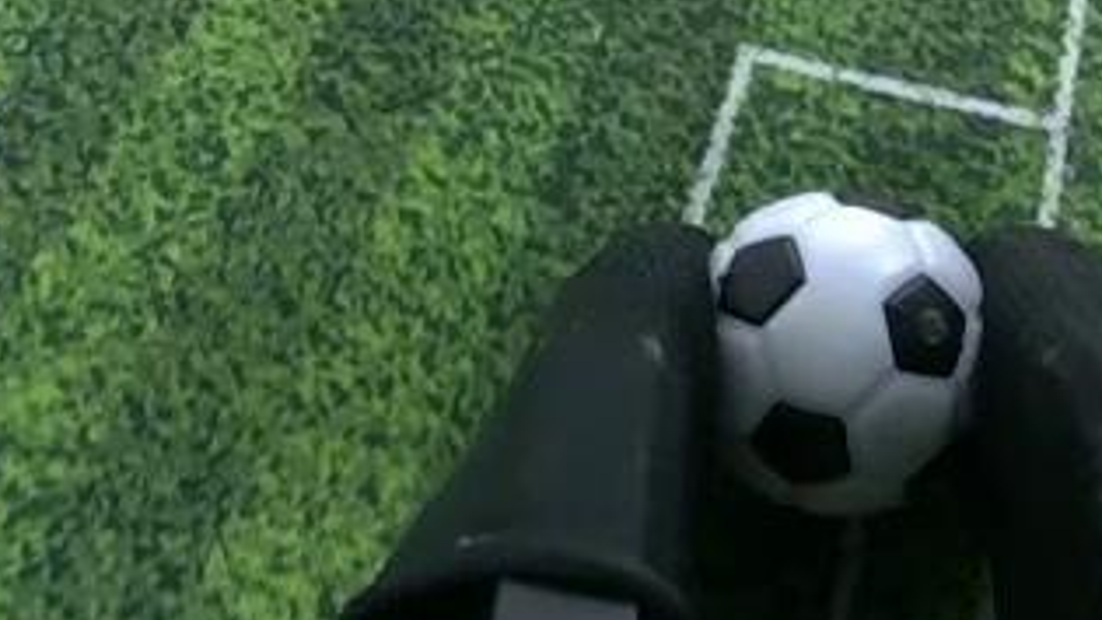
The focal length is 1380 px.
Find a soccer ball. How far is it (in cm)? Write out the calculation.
Position in the image: (837, 352)
Endpoints: (846, 204), (846, 516)
Size in pixels = 516 - 204 = 312 px
Actual size: about 2.1 cm
Depth = focal length * actual size / size in pixels = 1380 * 2.1 / 312 = 9.3 cm
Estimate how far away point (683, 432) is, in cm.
7.4
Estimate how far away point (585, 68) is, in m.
0.119
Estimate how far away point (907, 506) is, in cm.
9.7
